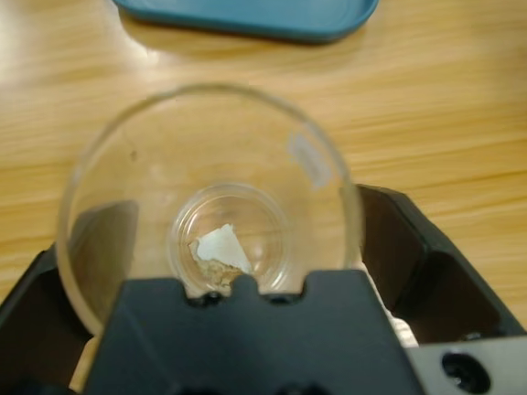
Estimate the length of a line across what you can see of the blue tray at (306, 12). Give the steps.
Real span: about 14.4 cm
Opposite edges: (128, 12), (371, 12)
Apparent span = 371 - 128 = 243 px
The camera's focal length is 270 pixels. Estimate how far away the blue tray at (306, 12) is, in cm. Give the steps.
Depth = focal length * real span / apparent span = 270 * 14.4 / 243 = 16.0 cm
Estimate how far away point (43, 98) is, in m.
0.164
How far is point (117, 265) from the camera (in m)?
0.098
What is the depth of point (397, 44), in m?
0.164
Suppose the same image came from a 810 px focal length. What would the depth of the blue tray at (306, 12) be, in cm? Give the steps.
Depth = focal length * real span / apparent span = 810 * 14.4 / 243 = 48.0 cm
